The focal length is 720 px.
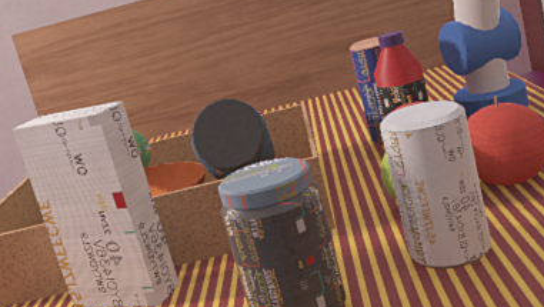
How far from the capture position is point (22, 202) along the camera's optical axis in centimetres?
90.1

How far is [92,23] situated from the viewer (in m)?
1.30

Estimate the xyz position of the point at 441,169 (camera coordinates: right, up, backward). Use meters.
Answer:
(0.128, -0.012, -0.546)

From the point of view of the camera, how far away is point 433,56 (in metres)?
1.31

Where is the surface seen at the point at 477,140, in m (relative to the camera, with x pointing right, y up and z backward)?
(0.192, 0.012, -0.678)

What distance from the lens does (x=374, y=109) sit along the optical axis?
91.8 centimetres

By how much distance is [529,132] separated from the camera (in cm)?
66.4

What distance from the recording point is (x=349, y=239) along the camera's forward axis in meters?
0.68

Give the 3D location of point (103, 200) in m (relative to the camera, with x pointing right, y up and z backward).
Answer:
(-0.147, -0.041, -0.623)

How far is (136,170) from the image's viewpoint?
63.3cm

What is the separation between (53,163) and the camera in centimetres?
63.0

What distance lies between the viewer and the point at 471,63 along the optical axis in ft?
2.93
